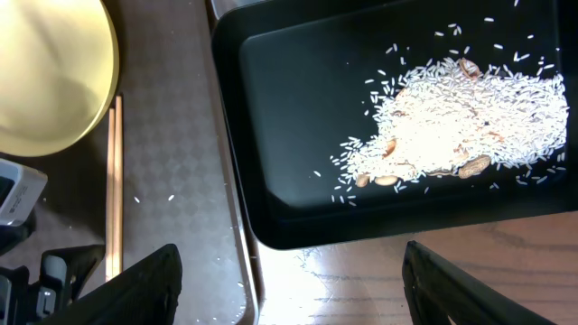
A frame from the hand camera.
Prompt: Give me the depth of the spot at pixel [461, 293].
a. 2.3 centimeters
b. 1.3 centimeters
c. 6.4 centimeters
d. 3.8 centimeters
Response: c

Prompt: Which is closest to the camera between the spot at pixel [34, 190] and the spot at pixel [182, 185]?
a. the spot at pixel [34, 190]
b. the spot at pixel [182, 185]
Response: a

Prompt: Measure the spot at pixel [182, 185] to the spot at pixel [154, 106], straight line.
a. 3.0 centimeters
b. 7.7 centimeters
c. 4.8 centimeters
d. 1.9 centimeters
Response: b

Prompt: Say the depth of the spot at pixel [122, 68].
a. 44.5 centimeters
b. 26.5 centimeters
c. 74.8 centimeters
Response: b

Prompt: Measure the straight-line distance from the spot at pixel [79, 273] to the spot at pixel [461, 293].
a. 41.0 centimeters
b. 28.8 centimeters
Response: b

Prompt: Compute the depth of the spot at pixel [301, 244] in camera coordinates.
a. 44.9 centimeters
b. 23.6 centimeters
Response: b

Prompt: At what distance from the camera does the spot at pixel [79, 273] appear?
a. 66.8 centimeters
b. 24.6 centimeters
c. 40.5 centimeters
d. 110.2 centimeters
Response: b

